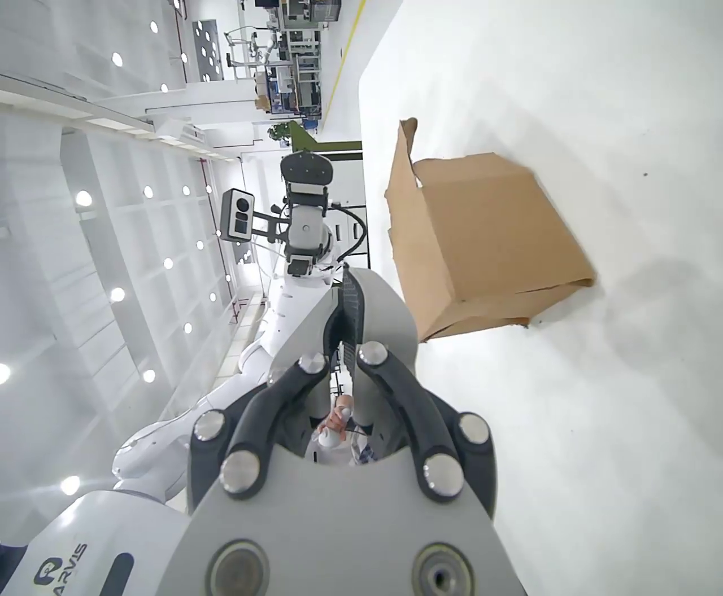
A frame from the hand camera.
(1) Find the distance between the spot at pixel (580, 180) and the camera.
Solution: 0.5ft
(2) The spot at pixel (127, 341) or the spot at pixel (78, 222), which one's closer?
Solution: the spot at pixel (78, 222)
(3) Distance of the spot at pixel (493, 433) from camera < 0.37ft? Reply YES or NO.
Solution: NO
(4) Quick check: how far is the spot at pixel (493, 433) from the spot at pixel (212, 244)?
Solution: 24.3ft
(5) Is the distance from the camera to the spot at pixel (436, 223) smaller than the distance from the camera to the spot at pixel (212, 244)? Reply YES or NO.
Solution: YES
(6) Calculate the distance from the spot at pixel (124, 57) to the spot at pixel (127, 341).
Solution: 15.5ft
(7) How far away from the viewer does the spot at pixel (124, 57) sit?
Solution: 13.3ft
